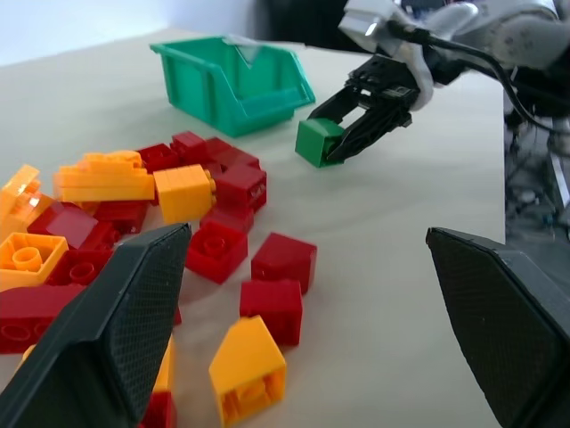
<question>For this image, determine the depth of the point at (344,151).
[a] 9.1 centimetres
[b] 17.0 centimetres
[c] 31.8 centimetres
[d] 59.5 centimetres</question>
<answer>c</answer>
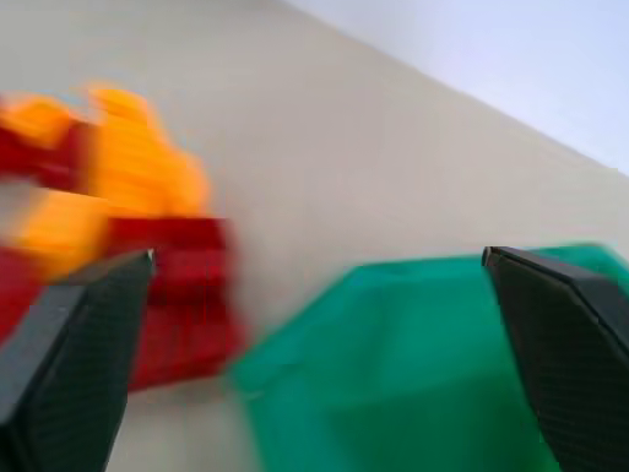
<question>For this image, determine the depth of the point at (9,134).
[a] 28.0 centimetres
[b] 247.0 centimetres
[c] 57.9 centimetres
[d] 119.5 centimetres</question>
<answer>a</answer>
